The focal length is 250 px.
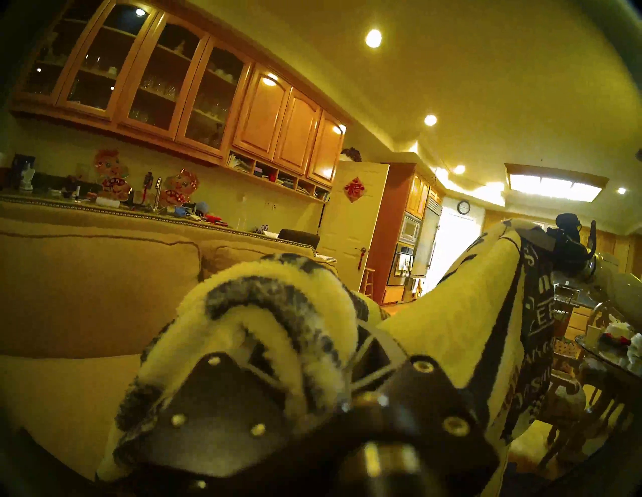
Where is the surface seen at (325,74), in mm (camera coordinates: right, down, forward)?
(53, -1800, 2333)

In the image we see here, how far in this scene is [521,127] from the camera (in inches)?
95.43

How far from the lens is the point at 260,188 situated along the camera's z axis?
254.8 cm

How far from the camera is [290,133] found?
7.725ft

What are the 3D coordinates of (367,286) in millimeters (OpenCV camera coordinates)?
(736, 587, 3779)

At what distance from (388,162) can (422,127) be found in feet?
2.814

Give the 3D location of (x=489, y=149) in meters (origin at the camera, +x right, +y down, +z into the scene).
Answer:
(2.409, -1.416, 3.160)

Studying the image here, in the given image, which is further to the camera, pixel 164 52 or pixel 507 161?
pixel 507 161

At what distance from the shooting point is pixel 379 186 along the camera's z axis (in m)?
2.984

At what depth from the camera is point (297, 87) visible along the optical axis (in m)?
2.279

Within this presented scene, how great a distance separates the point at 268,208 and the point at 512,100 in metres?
2.824

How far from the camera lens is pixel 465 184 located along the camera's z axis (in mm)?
4588

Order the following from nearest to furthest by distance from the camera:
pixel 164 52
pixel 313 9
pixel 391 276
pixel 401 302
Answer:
pixel 164 52, pixel 313 9, pixel 391 276, pixel 401 302

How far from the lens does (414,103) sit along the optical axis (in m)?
2.696

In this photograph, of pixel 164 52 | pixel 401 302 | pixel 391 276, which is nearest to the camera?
pixel 164 52

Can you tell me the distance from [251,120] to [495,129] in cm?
286.0

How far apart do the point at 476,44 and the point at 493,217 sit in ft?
13.909

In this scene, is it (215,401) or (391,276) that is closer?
(215,401)

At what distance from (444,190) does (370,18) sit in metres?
3.688

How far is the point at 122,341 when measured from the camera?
17.64 inches

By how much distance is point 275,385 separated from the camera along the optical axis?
0.076 metres

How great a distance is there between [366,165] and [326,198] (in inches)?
28.29

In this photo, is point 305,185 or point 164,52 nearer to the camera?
point 164,52
